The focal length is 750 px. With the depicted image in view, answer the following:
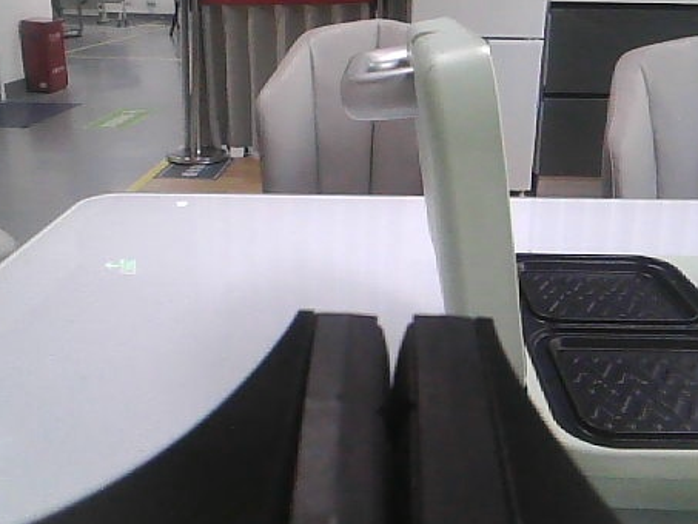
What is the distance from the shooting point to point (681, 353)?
452 mm

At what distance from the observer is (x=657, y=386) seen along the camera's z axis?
1.381 ft

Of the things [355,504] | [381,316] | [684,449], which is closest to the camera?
[355,504]

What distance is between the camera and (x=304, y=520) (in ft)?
0.249

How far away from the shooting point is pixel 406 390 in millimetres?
96

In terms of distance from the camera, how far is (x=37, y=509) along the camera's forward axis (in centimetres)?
42.1

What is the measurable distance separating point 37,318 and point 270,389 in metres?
0.591

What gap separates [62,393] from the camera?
529mm

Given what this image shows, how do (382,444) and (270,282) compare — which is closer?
(382,444)

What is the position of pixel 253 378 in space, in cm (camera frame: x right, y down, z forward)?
(-1.2, 1.5, 10.0)

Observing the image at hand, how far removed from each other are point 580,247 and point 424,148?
19.32 inches

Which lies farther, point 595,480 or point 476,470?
point 595,480

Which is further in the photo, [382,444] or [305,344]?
[305,344]

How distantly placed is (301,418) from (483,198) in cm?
23.8

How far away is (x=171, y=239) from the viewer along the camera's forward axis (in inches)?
31.67

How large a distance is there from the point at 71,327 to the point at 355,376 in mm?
563

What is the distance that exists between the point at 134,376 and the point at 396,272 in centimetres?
26.8

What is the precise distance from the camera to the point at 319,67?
1.579 m

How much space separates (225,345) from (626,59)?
3.511 feet

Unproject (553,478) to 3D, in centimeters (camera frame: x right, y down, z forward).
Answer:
(2.2, 2.3, 8.1)

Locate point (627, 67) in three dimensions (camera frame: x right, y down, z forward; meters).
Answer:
(0.508, -0.354, 1.330)

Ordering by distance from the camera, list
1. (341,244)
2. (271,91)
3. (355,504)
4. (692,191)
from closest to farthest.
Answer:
(355,504) < (341,244) < (692,191) < (271,91)

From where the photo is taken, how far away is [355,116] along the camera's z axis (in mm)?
376
